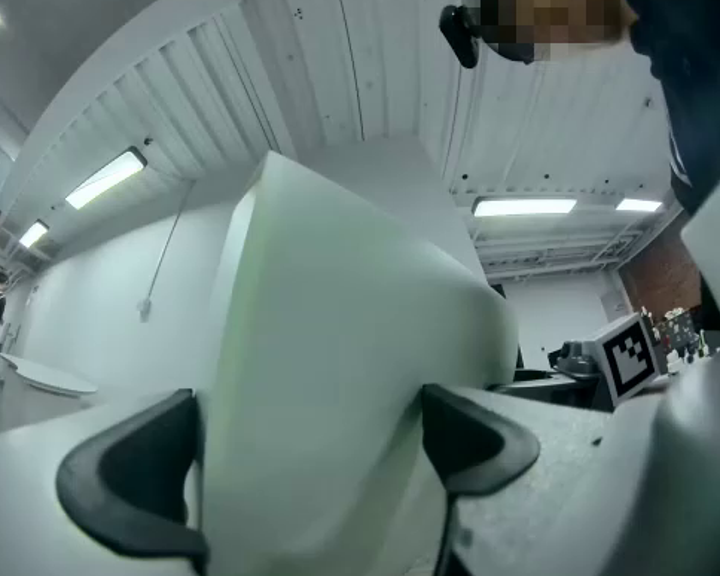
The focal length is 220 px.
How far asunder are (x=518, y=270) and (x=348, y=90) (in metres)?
4.243

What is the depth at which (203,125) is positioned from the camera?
1.231 m

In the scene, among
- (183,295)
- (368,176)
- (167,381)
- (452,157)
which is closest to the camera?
(167,381)

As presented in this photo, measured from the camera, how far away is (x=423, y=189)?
1333 mm

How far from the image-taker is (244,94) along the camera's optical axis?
44.66 inches

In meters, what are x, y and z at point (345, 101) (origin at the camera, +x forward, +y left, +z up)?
(1.358, 0.049, 1.351)

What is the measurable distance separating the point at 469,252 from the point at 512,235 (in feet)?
9.398

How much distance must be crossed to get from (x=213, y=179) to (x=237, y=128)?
1.715ft

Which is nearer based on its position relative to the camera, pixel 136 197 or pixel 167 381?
pixel 167 381

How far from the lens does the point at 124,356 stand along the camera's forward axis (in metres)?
0.905

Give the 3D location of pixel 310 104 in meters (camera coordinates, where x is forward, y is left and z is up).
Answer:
(1.332, 0.308, 1.338)

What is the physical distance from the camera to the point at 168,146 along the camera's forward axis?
125.7 centimetres

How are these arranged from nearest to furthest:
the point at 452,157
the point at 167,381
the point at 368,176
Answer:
the point at 167,381, the point at 368,176, the point at 452,157

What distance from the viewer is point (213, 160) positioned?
4.967 ft

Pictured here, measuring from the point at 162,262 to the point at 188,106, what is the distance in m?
1.212

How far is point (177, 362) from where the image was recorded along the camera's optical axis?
909 mm

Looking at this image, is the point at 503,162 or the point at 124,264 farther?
the point at 503,162

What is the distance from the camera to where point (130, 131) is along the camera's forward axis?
39.30 inches

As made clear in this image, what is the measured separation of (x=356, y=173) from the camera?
4.750ft

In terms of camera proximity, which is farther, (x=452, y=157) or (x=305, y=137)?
(x=452, y=157)

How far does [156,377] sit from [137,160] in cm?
150.7

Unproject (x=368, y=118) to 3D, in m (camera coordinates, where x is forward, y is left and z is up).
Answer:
(1.500, -0.110, 1.300)

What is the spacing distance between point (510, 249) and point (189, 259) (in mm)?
4393
